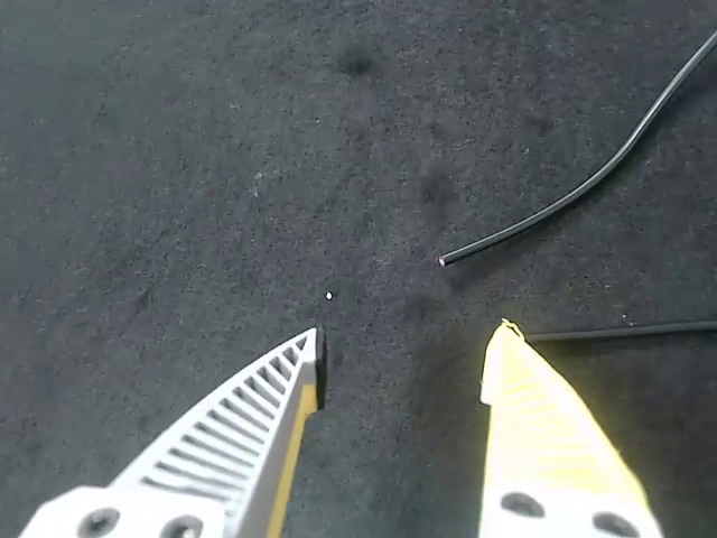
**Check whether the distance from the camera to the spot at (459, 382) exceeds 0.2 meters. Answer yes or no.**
no

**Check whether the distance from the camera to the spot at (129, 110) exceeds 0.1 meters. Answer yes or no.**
yes

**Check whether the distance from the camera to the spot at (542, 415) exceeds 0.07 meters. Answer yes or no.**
yes

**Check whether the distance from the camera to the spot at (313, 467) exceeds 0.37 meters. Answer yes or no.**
no

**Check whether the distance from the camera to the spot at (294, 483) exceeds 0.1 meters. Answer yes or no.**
yes

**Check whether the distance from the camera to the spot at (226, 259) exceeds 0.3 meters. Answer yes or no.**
no

